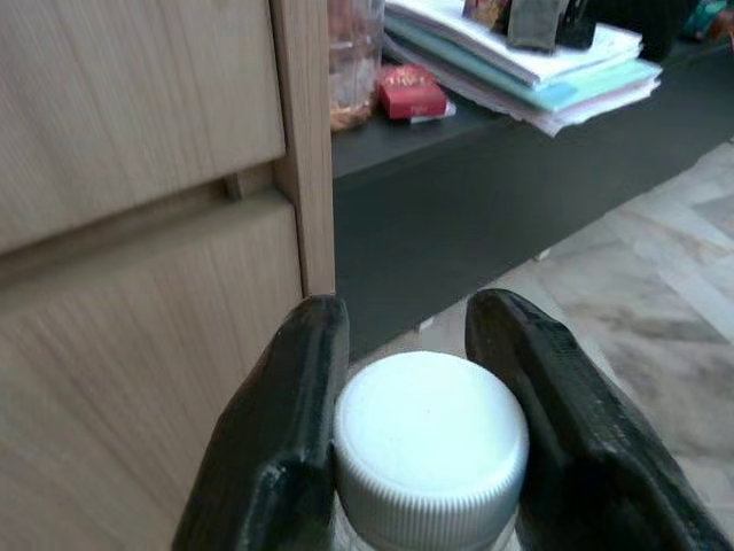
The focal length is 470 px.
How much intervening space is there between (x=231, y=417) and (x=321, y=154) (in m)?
0.133

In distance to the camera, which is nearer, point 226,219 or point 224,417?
point 224,417

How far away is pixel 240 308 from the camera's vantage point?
201mm

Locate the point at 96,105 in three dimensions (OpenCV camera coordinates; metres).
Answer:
(-0.074, -0.044, 0.123)

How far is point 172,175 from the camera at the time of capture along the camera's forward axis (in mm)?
148

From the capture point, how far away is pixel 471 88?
533 mm

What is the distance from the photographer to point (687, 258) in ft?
4.011

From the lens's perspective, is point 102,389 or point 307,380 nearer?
point 307,380

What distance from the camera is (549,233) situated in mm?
819

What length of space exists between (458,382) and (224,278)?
13.6 cm

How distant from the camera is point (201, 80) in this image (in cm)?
13.5

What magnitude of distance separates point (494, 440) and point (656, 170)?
1.081 metres

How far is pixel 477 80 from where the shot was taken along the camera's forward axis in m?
0.525

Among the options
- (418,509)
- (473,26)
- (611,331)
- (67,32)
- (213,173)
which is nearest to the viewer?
(418,509)

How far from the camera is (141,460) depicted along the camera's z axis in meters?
0.221

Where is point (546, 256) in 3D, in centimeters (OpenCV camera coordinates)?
(44.5, -3.7, 121.2)

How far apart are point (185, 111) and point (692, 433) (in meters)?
1.032

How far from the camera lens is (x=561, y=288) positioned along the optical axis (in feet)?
3.707

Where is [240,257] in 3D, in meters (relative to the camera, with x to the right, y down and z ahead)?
(-0.053, -0.005, 0.184)

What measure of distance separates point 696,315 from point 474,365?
1250mm

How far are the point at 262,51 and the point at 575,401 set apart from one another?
0.431 ft

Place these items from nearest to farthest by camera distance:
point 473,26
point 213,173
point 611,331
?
1. point 213,173
2. point 473,26
3. point 611,331

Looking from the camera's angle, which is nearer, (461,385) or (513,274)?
(461,385)
